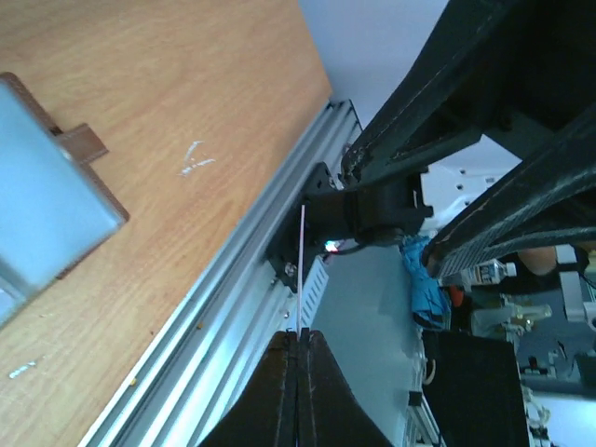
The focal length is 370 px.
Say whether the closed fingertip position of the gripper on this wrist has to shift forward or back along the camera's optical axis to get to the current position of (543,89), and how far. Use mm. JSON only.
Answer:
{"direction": "forward", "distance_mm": 32}

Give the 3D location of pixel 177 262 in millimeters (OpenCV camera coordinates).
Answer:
(-95, 33, 294)

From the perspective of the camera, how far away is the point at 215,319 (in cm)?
31.8

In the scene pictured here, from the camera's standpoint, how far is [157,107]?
11.70 inches

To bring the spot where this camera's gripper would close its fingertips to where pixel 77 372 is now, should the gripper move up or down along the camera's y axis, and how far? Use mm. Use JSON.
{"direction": "down", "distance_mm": 58}

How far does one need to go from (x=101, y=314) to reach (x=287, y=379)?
209 millimetres

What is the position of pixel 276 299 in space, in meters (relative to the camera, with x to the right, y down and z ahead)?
(-0.021, 0.086, 0.397)

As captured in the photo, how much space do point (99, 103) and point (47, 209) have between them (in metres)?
0.099

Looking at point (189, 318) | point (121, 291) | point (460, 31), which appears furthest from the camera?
point (189, 318)

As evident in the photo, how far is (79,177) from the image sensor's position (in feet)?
0.647

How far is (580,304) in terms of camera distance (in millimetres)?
672

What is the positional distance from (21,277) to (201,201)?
15.6cm

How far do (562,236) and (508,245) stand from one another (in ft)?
0.075

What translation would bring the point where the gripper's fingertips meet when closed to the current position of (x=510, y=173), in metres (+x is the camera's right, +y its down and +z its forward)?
(0.050, -0.045, -0.011)

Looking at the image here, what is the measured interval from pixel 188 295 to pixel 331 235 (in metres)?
0.198

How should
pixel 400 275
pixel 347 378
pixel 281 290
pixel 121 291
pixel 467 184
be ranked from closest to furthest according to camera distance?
1. pixel 121 291
2. pixel 467 184
3. pixel 281 290
4. pixel 347 378
5. pixel 400 275

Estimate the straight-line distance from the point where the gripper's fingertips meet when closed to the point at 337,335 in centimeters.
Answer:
43.0

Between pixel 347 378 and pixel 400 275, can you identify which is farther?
pixel 400 275

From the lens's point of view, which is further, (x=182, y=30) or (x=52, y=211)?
(x=182, y=30)

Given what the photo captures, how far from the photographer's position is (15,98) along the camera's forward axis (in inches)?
7.05

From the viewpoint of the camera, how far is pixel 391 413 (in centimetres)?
62.4

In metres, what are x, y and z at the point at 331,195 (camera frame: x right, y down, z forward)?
(0.045, -0.031, 0.441)

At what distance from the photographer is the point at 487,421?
1.174 meters

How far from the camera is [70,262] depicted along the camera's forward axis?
7.91 inches

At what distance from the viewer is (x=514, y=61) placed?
12.1 cm

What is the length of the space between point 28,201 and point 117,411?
146mm

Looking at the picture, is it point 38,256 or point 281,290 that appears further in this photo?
point 281,290
